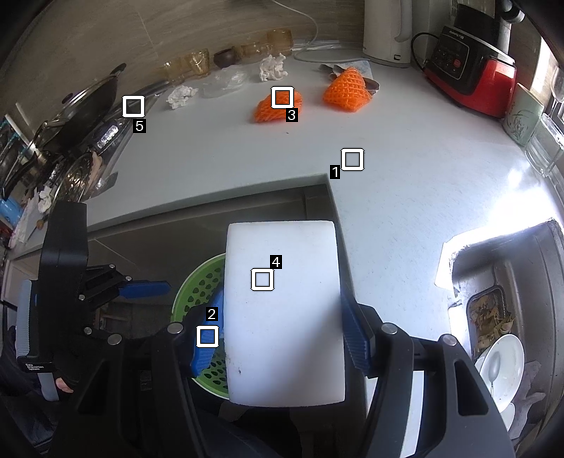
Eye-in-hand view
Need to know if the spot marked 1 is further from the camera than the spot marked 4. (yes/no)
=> Yes.
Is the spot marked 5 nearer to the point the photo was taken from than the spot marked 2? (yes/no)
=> No.
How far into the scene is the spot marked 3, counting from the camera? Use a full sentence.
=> From the look of it, the spot marked 3 is 27.9 centimeters from the camera.
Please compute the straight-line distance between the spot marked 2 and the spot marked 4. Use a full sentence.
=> The spot marked 2 and the spot marked 4 sit about 4.0 centimeters from each other.
